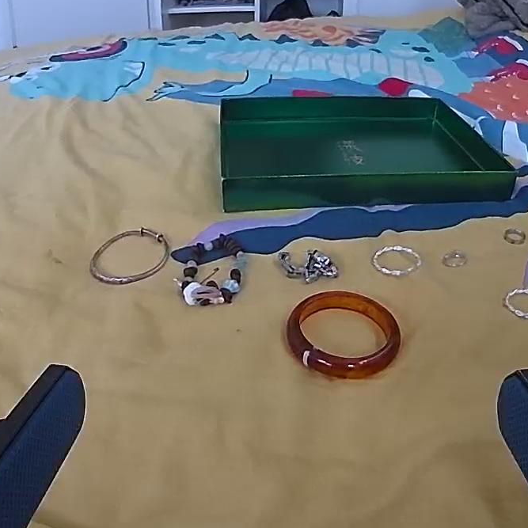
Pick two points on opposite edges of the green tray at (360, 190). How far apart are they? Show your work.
Physical size ≈ 31.5 cm
Edges: (220, 156), (490, 145)
Apparent size = √((490 - 220)² + (156 - 145)²) = 270 px
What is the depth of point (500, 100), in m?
0.700
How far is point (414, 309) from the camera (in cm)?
34.6
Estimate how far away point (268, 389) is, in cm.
28.8
